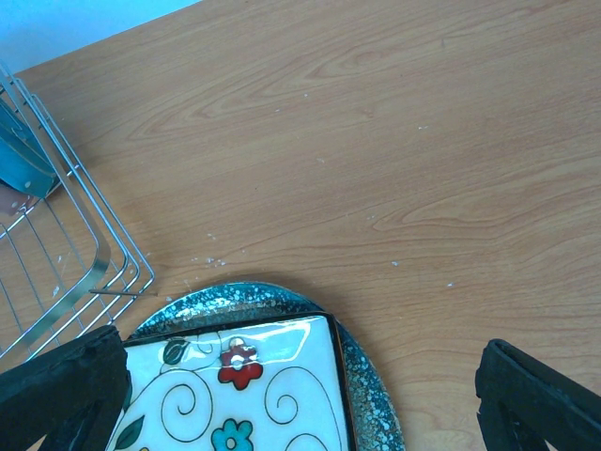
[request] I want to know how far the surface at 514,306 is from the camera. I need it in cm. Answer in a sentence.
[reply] The surface at 514,306 lies at roughly 28.4 centimetres from the camera.
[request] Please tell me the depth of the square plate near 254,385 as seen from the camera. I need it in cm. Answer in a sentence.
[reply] The square plate near 254,385 has a depth from the camera of 28.8 centimetres.
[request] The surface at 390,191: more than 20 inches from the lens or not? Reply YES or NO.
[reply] NO
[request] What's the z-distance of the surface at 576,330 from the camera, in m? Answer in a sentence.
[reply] In this image, the depth of the surface at 576,330 is roughly 0.268 metres.
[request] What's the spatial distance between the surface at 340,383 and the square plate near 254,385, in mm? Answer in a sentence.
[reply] In the real scene, the surface at 340,383 and the square plate near 254,385 are separated by 70 millimetres, point to point.
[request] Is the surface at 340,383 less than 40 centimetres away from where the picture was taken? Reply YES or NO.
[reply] YES
